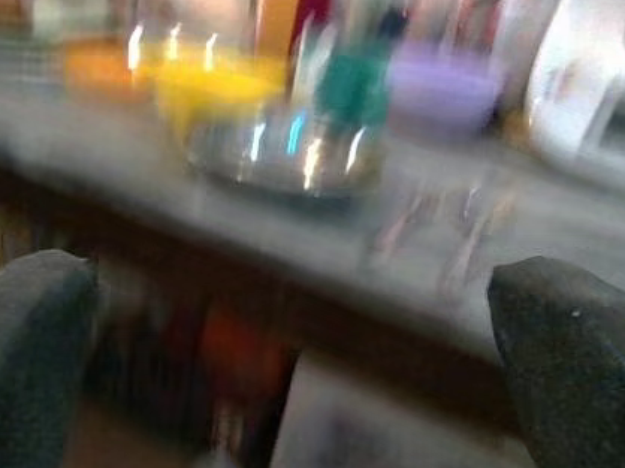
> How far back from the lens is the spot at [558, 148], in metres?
0.709 metres.
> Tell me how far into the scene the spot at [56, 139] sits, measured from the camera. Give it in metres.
0.484 metres.
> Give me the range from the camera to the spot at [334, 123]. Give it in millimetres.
504 millimetres.
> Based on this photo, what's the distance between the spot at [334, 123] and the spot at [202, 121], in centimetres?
10.9 centimetres.
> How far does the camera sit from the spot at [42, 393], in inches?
2.9 inches.
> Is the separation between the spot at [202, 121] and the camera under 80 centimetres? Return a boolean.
True
